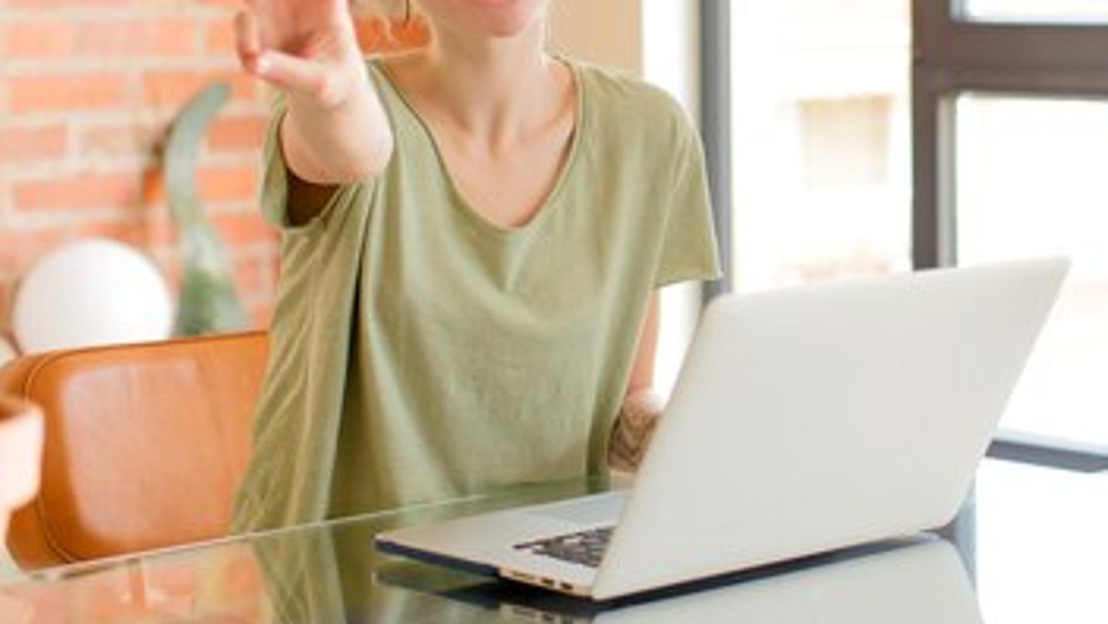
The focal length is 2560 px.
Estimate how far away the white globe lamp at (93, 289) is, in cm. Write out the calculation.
Edge pixels: (10, 316), (175, 298)
Real span ~ 25.2 cm
Span in the image = sqrt((175 - 10)**2 + (316 - 298)**2) = 166 px
Depth = focal length * real span / span in the image = 2560 * 25.2 / 166 = 388.6 cm
